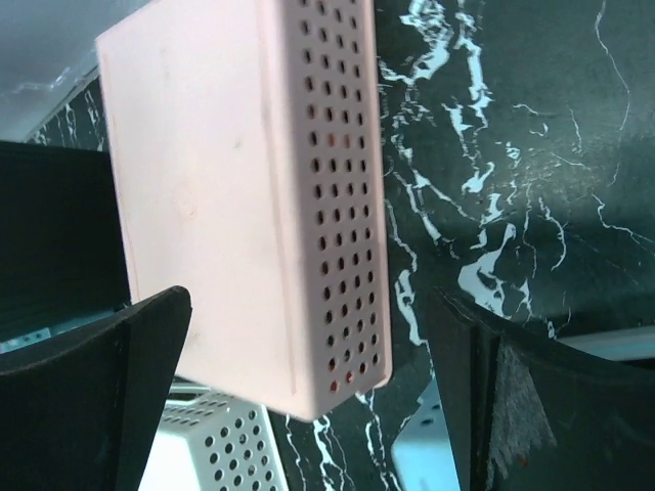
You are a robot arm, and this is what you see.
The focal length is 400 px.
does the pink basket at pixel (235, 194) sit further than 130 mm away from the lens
yes
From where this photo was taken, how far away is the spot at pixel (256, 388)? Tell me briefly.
The z-distance from the camera to the spot at pixel (256, 388) is 256 mm.
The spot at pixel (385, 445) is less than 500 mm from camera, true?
yes
